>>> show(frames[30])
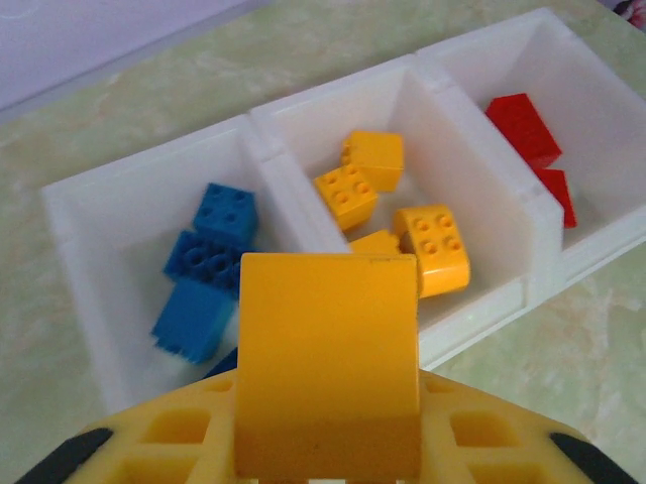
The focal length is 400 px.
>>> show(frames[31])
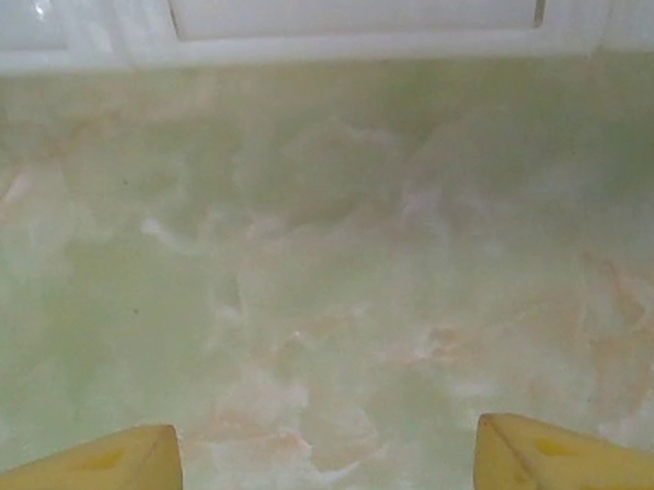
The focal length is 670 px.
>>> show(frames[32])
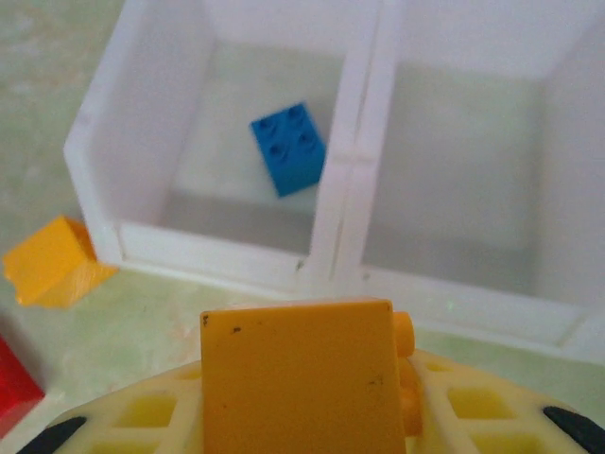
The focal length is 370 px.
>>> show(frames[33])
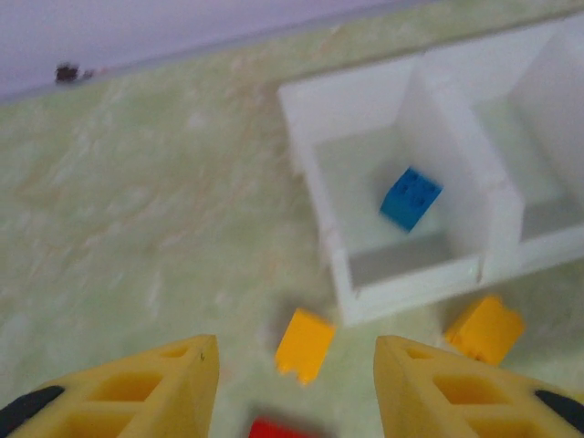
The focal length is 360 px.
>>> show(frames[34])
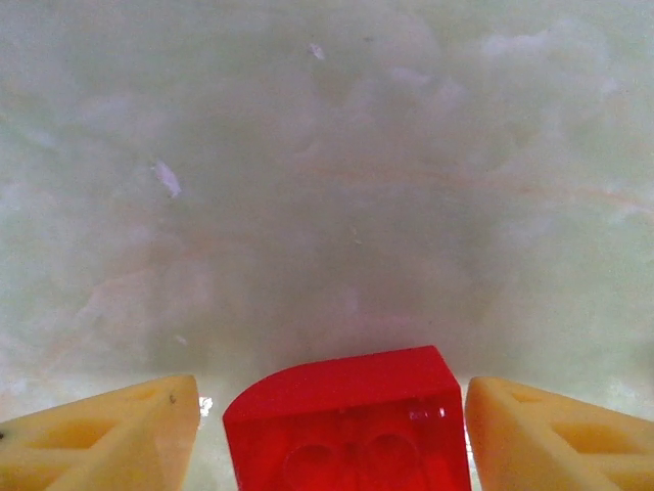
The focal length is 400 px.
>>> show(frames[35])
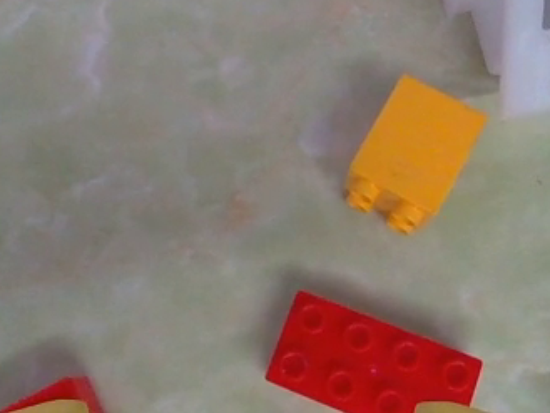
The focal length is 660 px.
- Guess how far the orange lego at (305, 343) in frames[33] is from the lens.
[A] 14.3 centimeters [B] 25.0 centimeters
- B
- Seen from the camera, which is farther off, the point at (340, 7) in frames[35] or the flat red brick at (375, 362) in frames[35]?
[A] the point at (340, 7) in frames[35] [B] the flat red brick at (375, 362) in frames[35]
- A
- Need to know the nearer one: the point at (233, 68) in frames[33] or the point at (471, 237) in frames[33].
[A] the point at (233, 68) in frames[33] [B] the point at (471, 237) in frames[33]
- B
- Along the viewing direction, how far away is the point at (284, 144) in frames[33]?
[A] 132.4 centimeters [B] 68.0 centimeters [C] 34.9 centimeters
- C
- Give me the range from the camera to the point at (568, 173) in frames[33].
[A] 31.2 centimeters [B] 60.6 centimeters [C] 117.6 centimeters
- A
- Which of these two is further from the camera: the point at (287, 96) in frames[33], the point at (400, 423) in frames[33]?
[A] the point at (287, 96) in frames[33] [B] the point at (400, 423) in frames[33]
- A
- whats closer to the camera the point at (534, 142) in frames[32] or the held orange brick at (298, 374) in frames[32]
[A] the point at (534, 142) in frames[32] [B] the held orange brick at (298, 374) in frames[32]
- B
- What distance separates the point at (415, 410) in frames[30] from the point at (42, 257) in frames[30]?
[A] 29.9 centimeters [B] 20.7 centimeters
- A
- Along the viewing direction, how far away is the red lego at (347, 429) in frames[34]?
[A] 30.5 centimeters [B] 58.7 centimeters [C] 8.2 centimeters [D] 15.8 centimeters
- C
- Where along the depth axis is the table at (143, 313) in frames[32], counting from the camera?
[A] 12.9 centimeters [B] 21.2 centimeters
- B
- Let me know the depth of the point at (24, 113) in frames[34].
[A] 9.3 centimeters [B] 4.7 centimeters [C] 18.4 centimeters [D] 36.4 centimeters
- A
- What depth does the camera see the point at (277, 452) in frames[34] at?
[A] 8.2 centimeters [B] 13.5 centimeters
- A
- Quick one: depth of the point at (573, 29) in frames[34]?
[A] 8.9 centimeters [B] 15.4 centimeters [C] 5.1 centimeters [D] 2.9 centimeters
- A
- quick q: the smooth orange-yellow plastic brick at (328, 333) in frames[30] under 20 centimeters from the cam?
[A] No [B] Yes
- B
